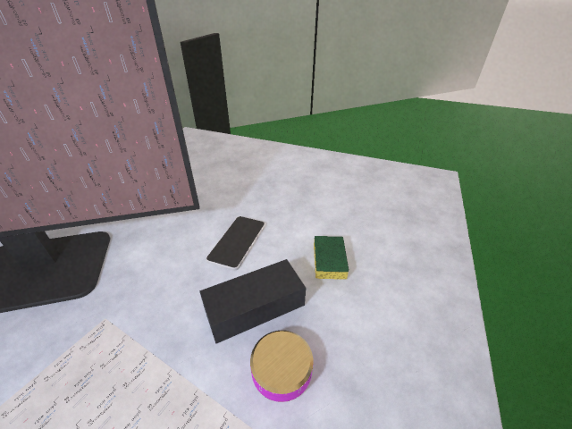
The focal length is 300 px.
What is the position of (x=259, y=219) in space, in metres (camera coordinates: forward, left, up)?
(0.681, 0.060, -0.011)

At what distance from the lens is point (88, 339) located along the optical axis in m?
0.45

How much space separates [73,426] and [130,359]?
90mm

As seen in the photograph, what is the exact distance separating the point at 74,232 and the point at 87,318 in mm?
246

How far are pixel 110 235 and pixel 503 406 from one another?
1.51 meters

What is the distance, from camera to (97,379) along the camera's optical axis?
1.341 ft

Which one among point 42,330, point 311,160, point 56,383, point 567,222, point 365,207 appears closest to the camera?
point 56,383

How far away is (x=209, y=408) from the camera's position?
1.252 feet

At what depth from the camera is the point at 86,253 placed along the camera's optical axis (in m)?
0.58

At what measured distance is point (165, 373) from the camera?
0.42 m

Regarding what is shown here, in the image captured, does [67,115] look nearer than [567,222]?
Yes

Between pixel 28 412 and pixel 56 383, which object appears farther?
pixel 56 383

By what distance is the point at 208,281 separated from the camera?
54.1 cm

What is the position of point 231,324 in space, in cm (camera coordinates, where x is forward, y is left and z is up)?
(43.8, 8.1, -16.3)

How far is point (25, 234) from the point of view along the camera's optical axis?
51.0cm

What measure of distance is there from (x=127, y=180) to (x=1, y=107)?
0.560 ft

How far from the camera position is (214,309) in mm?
439
